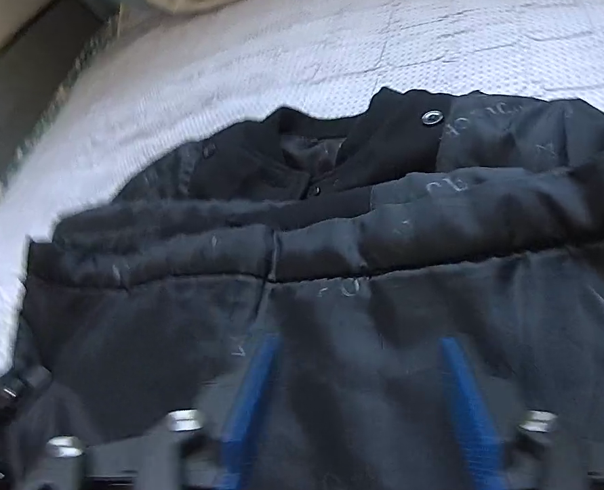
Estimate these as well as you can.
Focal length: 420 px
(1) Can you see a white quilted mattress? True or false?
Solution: true
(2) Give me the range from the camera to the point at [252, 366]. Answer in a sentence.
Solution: The picture puts the point at [252, 366] at a depth of 100 mm.
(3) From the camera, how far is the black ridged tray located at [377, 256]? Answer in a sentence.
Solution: I can't tell, because I don't see any black ridged tray.
